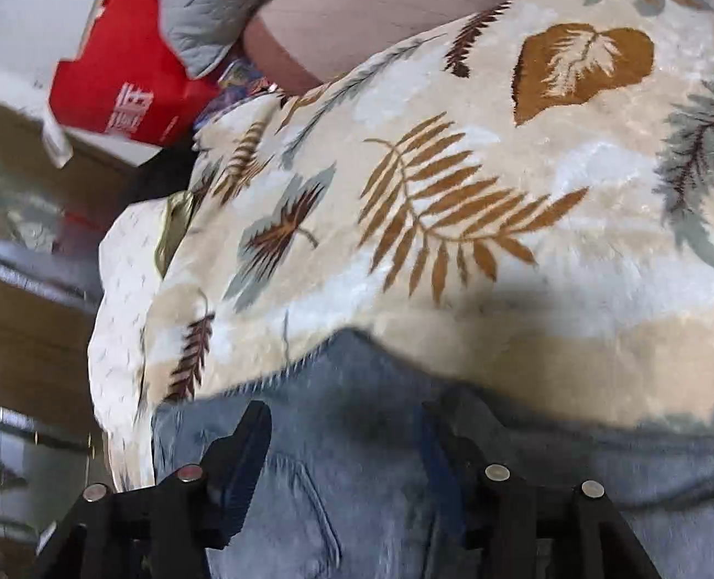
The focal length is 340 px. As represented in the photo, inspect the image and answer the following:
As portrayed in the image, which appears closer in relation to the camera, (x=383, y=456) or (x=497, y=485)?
(x=497, y=485)

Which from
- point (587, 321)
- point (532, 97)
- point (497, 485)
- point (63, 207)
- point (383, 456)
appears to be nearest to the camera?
point (497, 485)

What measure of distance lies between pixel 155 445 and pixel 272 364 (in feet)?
0.526

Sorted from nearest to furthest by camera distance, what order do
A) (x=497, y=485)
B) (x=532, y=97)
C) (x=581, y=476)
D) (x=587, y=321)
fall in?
(x=497, y=485) < (x=581, y=476) < (x=587, y=321) < (x=532, y=97)

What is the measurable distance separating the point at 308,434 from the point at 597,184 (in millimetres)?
207

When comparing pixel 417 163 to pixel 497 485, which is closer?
pixel 497 485

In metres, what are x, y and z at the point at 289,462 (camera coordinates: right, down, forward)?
(-0.038, 0.099, 0.174)

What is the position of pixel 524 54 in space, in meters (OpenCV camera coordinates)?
(0.136, -0.192, 0.199)

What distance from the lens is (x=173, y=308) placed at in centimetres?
35.8

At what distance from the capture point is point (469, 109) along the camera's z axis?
8.55 inches

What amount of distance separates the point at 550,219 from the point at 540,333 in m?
0.059

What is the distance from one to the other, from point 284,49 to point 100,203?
97.5cm

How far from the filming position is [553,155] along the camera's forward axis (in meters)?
0.159

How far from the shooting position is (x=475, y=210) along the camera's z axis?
0.184 m

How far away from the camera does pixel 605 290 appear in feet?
0.390

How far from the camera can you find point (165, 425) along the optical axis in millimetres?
250

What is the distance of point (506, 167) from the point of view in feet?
0.589

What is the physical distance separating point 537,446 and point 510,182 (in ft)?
0.456

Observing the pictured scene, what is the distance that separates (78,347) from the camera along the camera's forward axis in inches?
33.17

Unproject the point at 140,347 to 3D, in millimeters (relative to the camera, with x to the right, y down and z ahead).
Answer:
(-348, 88, 459)

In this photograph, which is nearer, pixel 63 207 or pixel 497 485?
pixel 497 485

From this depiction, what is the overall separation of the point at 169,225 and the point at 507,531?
1.975 feet

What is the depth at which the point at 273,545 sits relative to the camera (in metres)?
0.152
